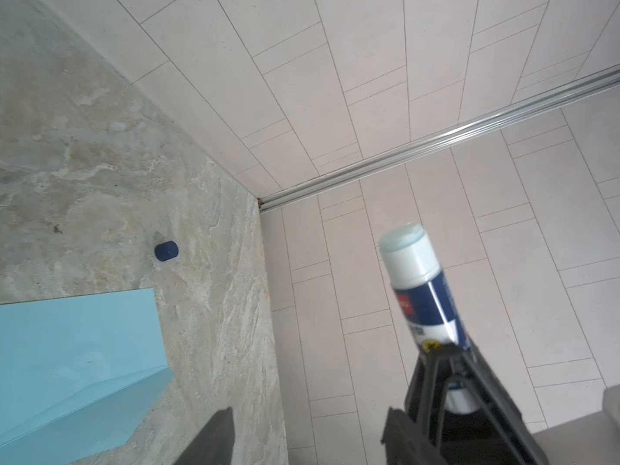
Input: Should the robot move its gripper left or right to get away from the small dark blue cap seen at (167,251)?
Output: right
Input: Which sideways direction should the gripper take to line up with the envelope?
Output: left
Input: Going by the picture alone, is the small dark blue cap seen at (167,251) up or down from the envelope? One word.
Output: up
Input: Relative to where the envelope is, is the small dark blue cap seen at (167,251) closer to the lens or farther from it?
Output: farther
